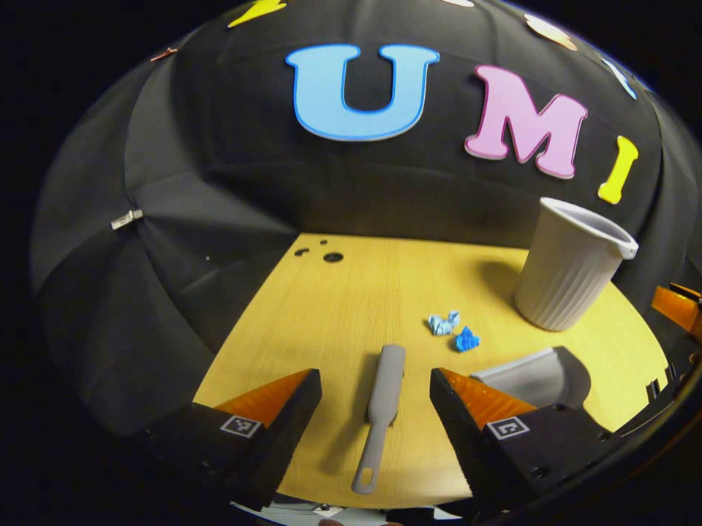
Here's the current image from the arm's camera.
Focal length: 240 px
How far away does the surface at (265, 218) sit from the point where this was shot? -> 62.6 cm or so.
Depth reading at the surface at (478, 412)? -> Looks like 7.5 cm.
Under 10 cm from the camera, the surface at (533, 384)? (Y/N) -> N
Identify the one closer to the camera: the surface at (333, 188) or the surface at (347, 96). -> Closer: the surface at (347, 96)
Guess how far the surface at (325, 385) is from the lens. -> It's roughly 29.7 cm from the lens.
